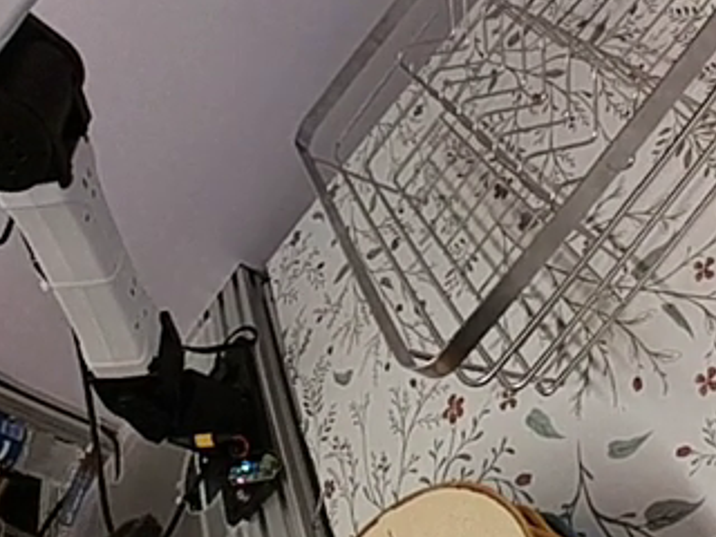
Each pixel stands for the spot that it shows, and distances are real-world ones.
1. If I drew a straight line from the point at x=670, y=36 to the point at x=441, y=74, how long would it be? No need to be exact.
Approximately 26 cm.
2. Depth check: is the point at x=345, y=202 in front of the point at x=540, y=157 from the camera's point of view? Return a boolean.
False
3. Is the point at x=408, y=437 nearer the camera than the point at x=441, y=74, or is it the reverse?
The point at x=408, y=437.
4. Is the point at x=220, y=450 at less than 30 cm from the camera? Return a boolean.
False
